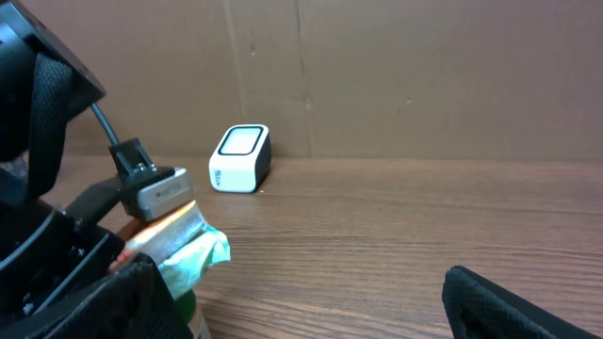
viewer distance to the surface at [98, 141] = 0.812 m
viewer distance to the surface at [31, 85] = 0.135 m
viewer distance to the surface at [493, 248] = 0.355 m
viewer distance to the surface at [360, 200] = 0.479 m
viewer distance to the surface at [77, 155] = 0.837 m
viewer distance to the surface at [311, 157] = 0.654 m
